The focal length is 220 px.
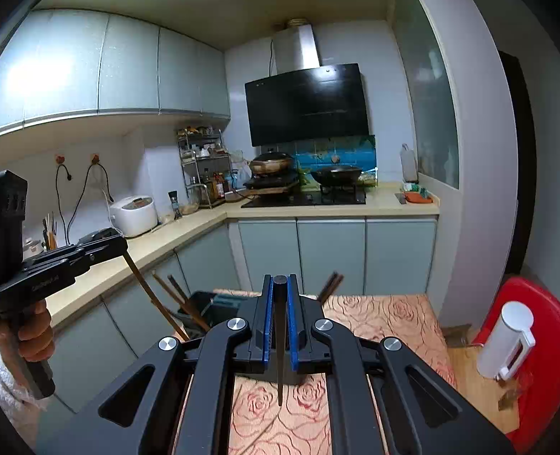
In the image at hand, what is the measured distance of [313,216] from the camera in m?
1.128

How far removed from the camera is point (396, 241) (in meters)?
1.004

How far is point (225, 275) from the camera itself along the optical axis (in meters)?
1.314

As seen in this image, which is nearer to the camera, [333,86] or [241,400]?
[241,400]

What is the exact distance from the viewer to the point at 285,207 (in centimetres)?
119.5

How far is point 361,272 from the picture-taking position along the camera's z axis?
3.709 feet

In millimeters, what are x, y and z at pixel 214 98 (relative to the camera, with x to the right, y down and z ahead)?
(-506, -994, 1432)

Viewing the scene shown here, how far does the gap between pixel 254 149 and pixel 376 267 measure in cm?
125.7

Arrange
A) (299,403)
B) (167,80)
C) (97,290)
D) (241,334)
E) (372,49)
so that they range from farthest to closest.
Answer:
(372,49), (167,80), (97,290), (299,403), (241,334)

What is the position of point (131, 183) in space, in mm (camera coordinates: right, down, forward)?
(-1018, -301, 1246)

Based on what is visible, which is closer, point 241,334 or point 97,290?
point 241,334

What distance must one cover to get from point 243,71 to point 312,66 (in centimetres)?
60.4

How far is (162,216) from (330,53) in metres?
1.639

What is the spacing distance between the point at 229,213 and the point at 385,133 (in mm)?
1179

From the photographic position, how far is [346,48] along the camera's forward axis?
3.794 feet

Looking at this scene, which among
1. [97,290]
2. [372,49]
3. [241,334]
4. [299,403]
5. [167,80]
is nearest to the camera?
[241,334]

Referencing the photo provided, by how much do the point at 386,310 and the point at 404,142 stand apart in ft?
4.185

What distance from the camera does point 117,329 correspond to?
1.967 ft

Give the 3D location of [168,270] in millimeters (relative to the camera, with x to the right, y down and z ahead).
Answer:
(-501, 194, 890)

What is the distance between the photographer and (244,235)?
4.322ft

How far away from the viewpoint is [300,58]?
4.040 ft

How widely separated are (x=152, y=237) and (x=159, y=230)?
129 millimetres
